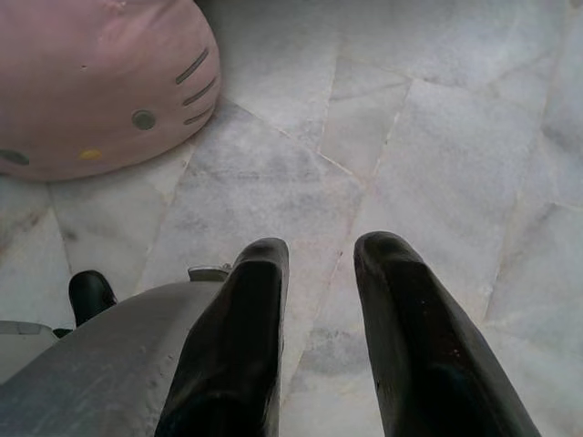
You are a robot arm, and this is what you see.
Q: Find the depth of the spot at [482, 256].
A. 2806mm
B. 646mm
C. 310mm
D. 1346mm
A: B.
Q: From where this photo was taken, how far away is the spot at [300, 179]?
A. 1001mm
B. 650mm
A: B.
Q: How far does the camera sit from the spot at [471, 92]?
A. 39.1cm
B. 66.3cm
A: B.
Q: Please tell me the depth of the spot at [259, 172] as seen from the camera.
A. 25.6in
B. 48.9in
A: A.
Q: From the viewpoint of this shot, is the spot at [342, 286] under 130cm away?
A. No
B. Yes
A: B.
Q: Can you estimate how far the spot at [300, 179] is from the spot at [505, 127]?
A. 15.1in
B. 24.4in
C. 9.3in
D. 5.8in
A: A.
